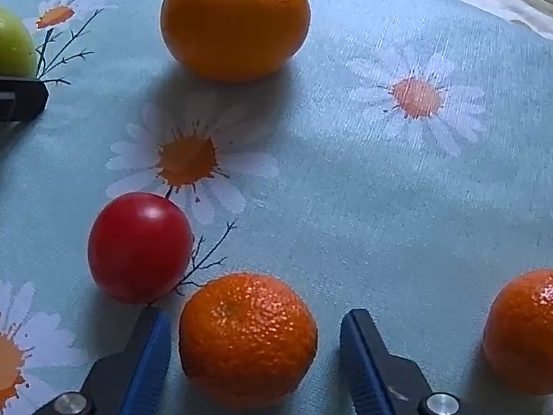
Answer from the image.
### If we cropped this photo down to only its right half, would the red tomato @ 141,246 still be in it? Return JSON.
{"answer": "no"}

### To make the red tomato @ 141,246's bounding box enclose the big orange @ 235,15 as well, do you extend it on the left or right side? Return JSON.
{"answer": "right"}

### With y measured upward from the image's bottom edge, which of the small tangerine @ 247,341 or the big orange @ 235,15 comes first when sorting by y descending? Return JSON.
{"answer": "the big orange"}

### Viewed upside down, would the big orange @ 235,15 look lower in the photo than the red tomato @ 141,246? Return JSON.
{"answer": "yes"}

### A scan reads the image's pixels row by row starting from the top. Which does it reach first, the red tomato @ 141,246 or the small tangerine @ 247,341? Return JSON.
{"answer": "the red tomato"}

